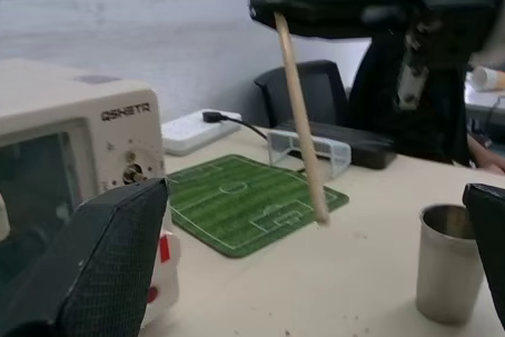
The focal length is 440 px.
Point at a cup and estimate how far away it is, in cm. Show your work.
Location: (451, 273)
Edge pixels: (447, 324), (454, 205)
Apparent size = sqrt((454 - 447)^2 + (324 - 205)^2) = 119 px
Physical size: about 9.5 cm
Depth = focal length * physical size / apparent size = 440 * 9.5 / 119 = 35.1 cm
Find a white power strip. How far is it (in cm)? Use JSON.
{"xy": [187, 134], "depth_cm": 74.0}
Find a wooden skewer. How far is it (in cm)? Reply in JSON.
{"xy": [288, 50], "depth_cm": 20.7}
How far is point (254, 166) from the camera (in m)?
0.665
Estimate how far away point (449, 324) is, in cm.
34.6
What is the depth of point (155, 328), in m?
0.335
